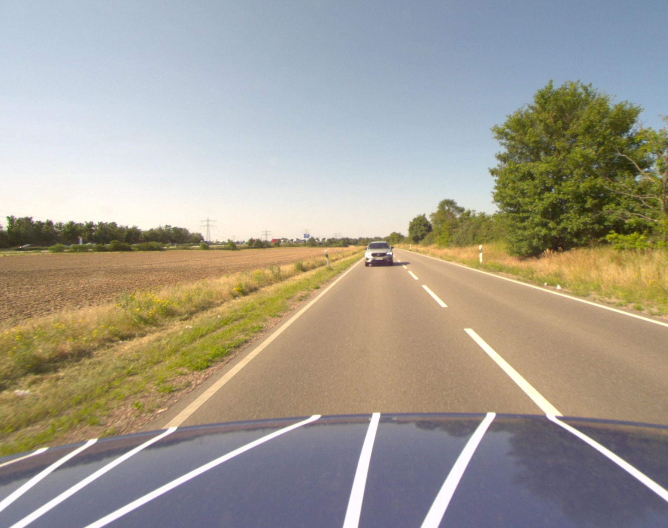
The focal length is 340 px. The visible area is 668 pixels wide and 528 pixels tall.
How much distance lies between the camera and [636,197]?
12.3 m

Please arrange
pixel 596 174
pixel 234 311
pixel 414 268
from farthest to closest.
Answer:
pixel 414 268, pixel 596 174, pixel 234 311

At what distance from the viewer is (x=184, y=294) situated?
10.9 meters

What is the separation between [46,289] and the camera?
16.8m

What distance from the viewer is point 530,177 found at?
15.8 metres

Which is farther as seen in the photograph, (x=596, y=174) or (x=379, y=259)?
(x=379, y=259)

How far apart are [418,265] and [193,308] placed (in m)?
16.3

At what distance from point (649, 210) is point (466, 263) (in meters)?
10.5

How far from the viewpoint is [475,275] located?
14621 millimetres

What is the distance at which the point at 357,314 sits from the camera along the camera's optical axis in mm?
8035

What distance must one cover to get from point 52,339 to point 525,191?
17818 millimetres

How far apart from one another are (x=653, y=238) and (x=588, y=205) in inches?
107

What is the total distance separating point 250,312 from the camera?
353 inches

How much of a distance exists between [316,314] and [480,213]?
32.7 metres

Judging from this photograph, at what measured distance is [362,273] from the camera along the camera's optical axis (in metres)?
18.1

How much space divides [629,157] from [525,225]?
16.9ft

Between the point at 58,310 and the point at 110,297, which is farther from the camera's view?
the point at 110,297

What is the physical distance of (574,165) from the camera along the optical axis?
13.4 metres

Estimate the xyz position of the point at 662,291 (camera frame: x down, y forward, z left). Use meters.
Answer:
(0.66, 6.92, -7.57)

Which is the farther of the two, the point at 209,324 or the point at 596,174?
the point at 596,174

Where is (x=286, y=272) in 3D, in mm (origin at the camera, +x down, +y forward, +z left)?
(422, 18207, 2294)

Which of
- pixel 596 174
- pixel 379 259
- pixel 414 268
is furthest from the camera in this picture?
pixel 379 259

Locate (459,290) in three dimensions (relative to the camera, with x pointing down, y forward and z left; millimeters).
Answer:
(858, 10794, -4211)
